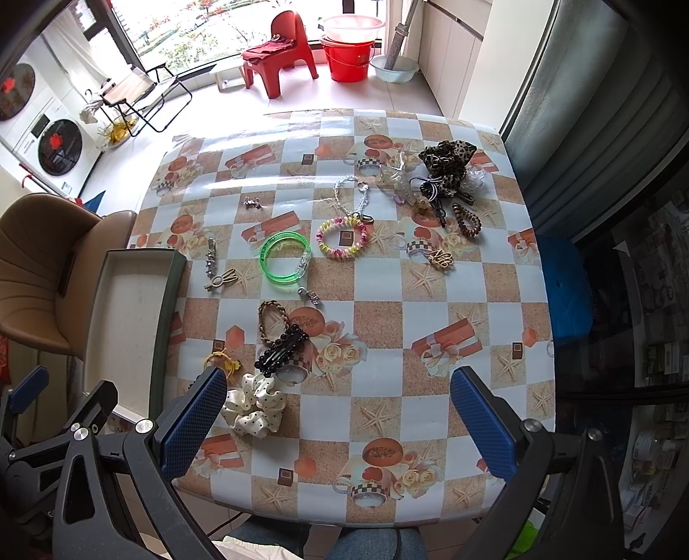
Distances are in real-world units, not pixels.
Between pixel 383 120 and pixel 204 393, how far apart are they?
54.1 centimetres

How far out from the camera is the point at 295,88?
1.335 meters

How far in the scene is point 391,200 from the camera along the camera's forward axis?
15.71 inches

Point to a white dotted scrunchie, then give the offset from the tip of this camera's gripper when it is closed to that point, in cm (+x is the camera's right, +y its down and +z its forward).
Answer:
(253,409), offset (-11.2, 11.4, 18.4)

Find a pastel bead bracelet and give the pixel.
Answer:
(343, 237)

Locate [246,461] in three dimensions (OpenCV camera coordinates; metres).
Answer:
(-0.127, 0.231, 0.300)

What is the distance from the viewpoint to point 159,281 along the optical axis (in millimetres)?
380

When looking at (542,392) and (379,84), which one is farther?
(379,84)

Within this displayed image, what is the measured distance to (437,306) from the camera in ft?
1.147

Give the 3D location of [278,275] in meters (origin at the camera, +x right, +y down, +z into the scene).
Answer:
(-0.085, -0.028, 0.375)

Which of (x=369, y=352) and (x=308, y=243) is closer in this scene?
(x=369, y=352)

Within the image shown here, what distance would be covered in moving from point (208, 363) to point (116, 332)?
222mm

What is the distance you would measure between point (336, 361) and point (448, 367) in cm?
15.1

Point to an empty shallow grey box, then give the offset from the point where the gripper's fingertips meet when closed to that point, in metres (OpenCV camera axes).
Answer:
(125,310), offset (-0.389, -0.007, 0.240)

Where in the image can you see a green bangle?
[283, 262]

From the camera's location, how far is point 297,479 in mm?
289

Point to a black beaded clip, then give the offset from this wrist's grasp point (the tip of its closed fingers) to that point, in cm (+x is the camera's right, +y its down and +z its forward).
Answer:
[281, 346], offset (-7.4, 3.1, 20.5)

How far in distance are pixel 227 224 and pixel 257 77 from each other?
1.868m

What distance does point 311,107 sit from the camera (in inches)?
49.77

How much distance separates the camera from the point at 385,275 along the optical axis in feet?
1.201

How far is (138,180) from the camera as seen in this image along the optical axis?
1221mm

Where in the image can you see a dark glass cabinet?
[624, 275]

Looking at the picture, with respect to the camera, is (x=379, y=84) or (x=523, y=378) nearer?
(x=523, y=378)
